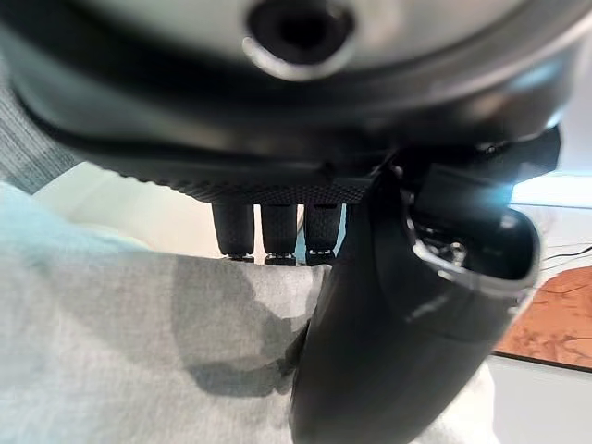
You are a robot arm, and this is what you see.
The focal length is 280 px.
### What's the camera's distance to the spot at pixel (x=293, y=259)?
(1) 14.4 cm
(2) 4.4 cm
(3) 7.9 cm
(1) 14.4 cm

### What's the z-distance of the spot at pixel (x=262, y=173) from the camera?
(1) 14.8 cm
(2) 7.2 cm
(2) 7.2 cm

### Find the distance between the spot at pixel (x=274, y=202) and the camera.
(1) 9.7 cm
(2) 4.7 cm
(1) 9.7 cm

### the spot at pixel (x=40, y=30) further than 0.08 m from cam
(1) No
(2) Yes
(1) No

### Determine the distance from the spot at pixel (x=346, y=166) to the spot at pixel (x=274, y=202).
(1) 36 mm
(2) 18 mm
(1) 36 mm

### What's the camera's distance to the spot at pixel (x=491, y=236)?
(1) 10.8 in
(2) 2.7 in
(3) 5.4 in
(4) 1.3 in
(2) 2.7 in

